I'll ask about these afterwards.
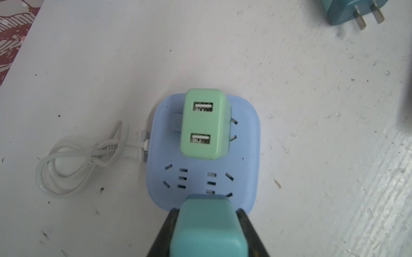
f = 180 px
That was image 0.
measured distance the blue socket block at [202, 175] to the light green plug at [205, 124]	2.4 inches
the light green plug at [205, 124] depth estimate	4.3 inches
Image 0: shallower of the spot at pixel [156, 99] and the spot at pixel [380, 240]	the spot at pixel [380, 240]
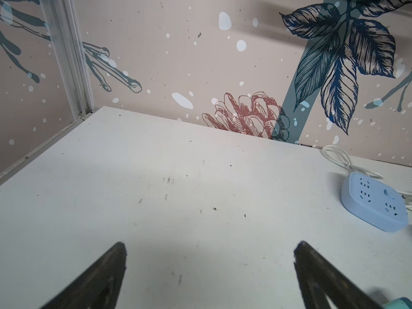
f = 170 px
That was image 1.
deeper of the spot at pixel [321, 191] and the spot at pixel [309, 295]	the spot at pixel [321, 191]
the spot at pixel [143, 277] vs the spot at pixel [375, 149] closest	the spot at pixel [143, 277]
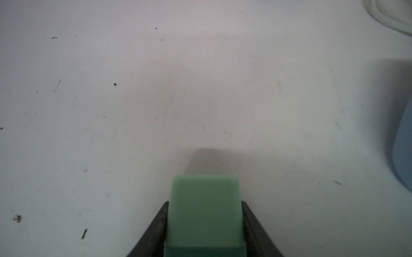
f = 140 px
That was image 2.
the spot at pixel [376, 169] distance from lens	4.0 inches
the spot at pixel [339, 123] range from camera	4.5 inches
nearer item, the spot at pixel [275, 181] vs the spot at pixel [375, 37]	the spot at pixel [275, 181]
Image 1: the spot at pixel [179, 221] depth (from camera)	10.6 inches
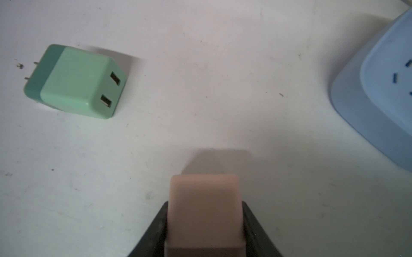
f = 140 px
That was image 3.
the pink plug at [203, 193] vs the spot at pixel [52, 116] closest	the pink plug at [203, 193]
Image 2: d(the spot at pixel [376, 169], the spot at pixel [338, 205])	1.5 inches
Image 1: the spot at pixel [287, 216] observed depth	12.1 inches
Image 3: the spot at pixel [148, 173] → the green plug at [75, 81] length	3.0 inches
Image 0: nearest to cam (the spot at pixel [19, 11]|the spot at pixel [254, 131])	the spot at pixel [254, 131]
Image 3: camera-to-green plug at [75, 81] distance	3.8 inches
